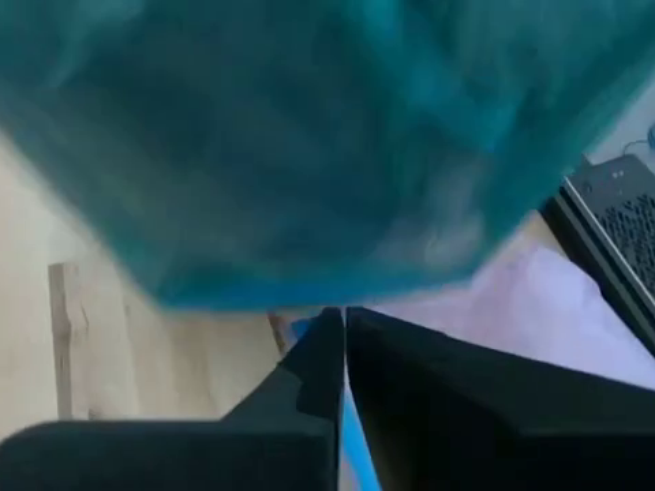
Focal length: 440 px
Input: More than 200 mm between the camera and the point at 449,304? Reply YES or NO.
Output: YES.
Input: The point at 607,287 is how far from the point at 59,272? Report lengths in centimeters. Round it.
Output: It comes to 38 cm.
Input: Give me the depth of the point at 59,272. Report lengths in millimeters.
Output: It's 283 mm away.
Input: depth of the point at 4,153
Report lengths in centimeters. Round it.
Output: 32 cm.
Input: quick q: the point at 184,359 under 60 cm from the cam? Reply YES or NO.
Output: YES.
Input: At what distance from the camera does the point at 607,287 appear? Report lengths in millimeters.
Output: 328 mm.
